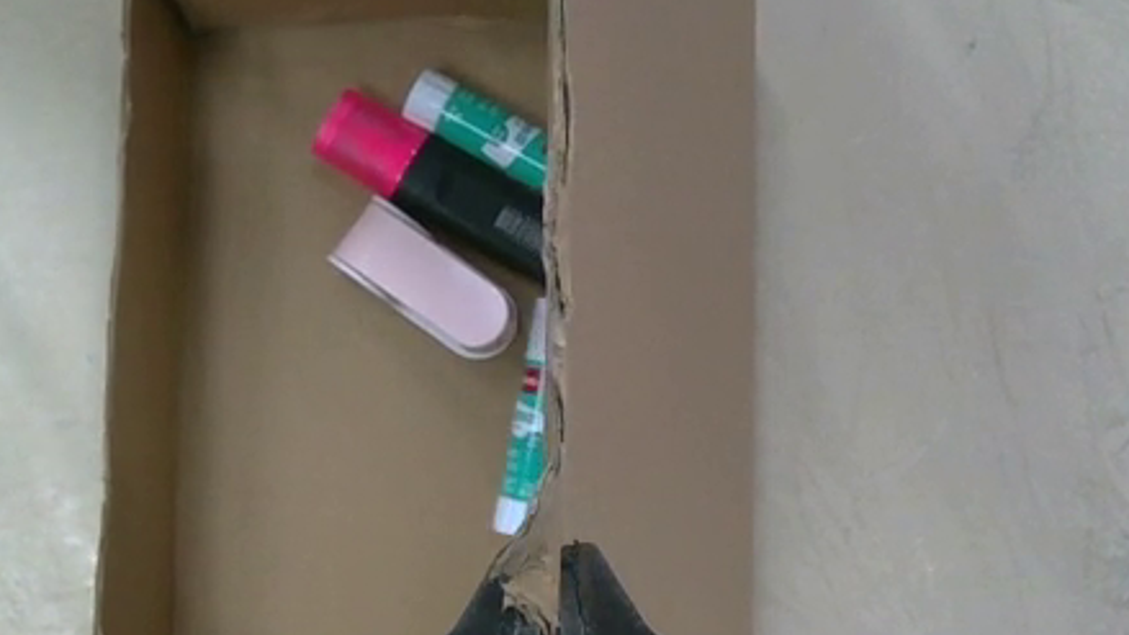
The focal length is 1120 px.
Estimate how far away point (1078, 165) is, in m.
0.42
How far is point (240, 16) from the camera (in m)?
0.39
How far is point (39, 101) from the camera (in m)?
0.39
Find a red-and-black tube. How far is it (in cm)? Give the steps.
Pixel: (469, 204)
Opposite edges: (420, 221), (461, 149)
Apparent span = sqrt((461 - 420)^2 + (221 - 149)^2) = 83 px
True span ≈ 2.8 cm
Distance from the camera = focal length * true span / apparent span = 1120 * 2.8 / 83 = 37.8 cm
